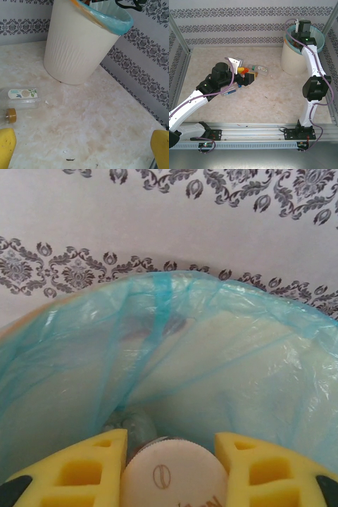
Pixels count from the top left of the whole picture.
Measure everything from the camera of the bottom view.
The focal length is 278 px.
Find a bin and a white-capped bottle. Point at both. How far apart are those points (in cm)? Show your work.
Bin: at (168, 285), depth ≈ 16.0 cm
White-capped bottle: at (174, 479), depth ≈ 6.6 cm
Difference across the image ≈ 6.5 cm
Depth difference = 16.0 − 6.6 = 9.4 cm
Straight-line distance = √(difference across the image² + depth difference²) = √(6.5² + 9.4²) = 11.4 cm
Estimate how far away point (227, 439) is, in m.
0.080
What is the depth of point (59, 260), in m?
0.264
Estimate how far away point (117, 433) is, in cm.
8.6
